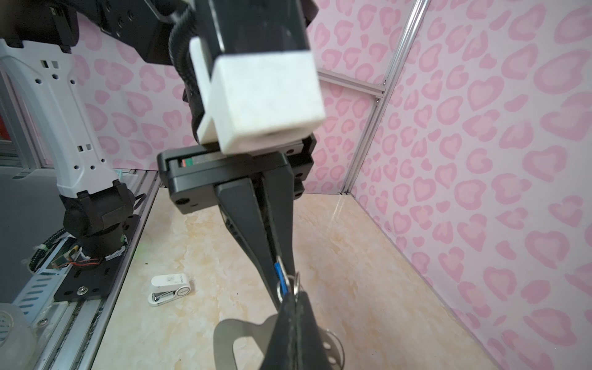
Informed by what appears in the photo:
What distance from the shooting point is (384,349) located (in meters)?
0.400

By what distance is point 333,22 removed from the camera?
630 mm

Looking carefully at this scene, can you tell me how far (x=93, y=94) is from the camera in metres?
0.548

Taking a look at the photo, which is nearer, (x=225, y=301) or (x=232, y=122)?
(x=232, y=122)

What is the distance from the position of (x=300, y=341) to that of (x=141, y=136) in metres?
0.752

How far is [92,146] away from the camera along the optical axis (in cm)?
33.1

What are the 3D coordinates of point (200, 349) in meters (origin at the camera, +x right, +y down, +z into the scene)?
(-0.149, 0.244, 0.330)

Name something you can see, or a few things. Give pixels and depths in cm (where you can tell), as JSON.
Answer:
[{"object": "blue-tagged key", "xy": [280, 274], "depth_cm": 11.9}, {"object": "grey keyring plate", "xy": [238, 333]}]

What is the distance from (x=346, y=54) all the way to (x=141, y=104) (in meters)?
0.645

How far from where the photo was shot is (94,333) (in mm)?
314

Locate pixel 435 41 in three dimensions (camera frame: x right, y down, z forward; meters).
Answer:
(0.428, -0.410, 0.627)

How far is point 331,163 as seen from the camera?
882mm

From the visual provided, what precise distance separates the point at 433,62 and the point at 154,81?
0.817m

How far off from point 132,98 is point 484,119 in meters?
0.921

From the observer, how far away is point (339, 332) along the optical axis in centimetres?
40.4

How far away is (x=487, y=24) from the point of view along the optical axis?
0.511m

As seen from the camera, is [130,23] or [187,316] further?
[187,316]

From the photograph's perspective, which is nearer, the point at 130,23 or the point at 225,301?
the point at 130,23
